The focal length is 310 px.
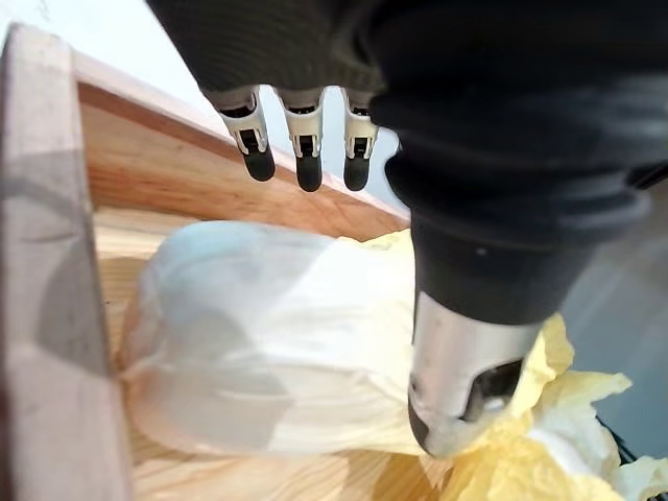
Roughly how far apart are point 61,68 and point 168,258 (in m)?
0.058

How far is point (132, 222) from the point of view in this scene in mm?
147

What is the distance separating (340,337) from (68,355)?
7.8cm

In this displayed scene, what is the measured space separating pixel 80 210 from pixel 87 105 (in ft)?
0.211

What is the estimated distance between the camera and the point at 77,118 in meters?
0.080

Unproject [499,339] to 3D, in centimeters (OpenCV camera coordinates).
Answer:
(3.4, 1.7, 6.8)

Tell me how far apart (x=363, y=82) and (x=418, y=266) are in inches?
1.73

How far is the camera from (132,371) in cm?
9.0

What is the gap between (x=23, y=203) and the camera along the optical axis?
6.0cm

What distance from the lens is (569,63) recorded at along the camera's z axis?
0.127 feet

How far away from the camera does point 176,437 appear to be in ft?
0.305

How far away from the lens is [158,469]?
0.341ft

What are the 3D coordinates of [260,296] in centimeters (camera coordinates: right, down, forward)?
(-2.6, 1.2, 9.9)

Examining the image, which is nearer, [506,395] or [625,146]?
[625,146]

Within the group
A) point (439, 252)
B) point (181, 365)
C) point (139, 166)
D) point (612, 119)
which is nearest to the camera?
point (612, 119)

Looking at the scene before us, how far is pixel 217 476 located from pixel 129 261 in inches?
3.70

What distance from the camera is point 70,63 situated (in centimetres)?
8.8

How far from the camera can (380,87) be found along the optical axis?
6.7cm

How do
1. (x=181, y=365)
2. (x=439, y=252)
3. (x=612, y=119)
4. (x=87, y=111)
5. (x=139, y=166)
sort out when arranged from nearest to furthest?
(x=612, y=119) → (x=439, y=252) → (x=181, y=365) → (x=87, y=111) → (x=139, y=166)

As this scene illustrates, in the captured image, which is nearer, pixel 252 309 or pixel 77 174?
pixel 77 174

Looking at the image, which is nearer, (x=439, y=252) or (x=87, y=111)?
(x=439, y=252)

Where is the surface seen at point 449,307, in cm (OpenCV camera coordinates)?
(2.3, 1.0, 6.8)

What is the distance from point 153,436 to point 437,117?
0.376 ft
